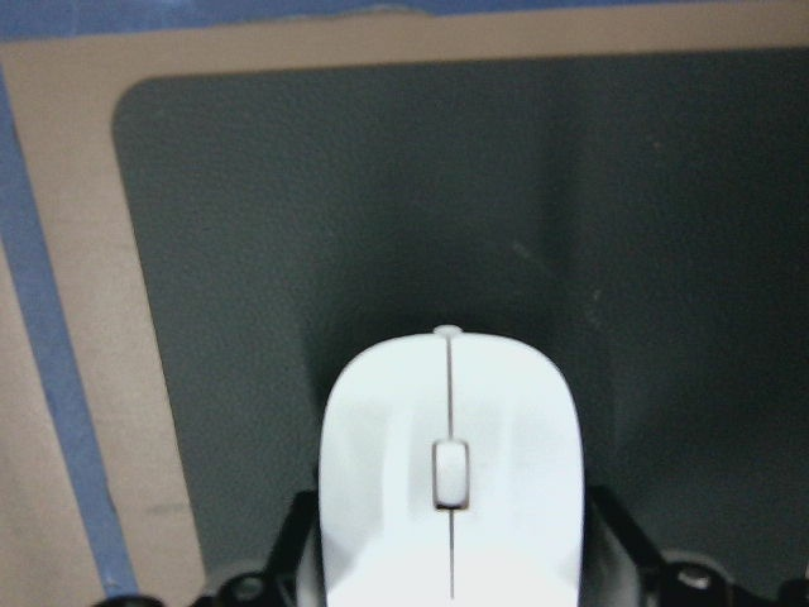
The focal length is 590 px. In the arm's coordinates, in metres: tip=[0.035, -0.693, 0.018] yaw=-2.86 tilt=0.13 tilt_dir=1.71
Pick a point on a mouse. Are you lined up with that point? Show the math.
Mouse: pixel (450, 474)
Going straight down, the gripper lands at: (450, 515)
Gap right in the image ≈ -0.001 m
Gap up in the image ≈ 0.024 m
Image right, in the arm's axes = (cos(yaw), sin(yaw)) = (cos(-2.86), sin(-2.86)) = (-0.961, -0.278)
Image up, in the arm's axes = (-sin(yaw), cos(yaw)) = (0.278, -0.961)
Move = gap right × image right + gap up × image up = -0.001 × (-0.961, -0.278) + 0.024 × (0.278, -0.961) = (0.008, -0.023) m
New position = tip + move = (0.035, -0.693) + (0.008, -0.023) = (0.043, -0.716) m
Length of the move = √(0.008² + (-0.023)²) = 0.024 m
Lined up (within 0.02 m)? 0.024 ≥ 0.02, so no
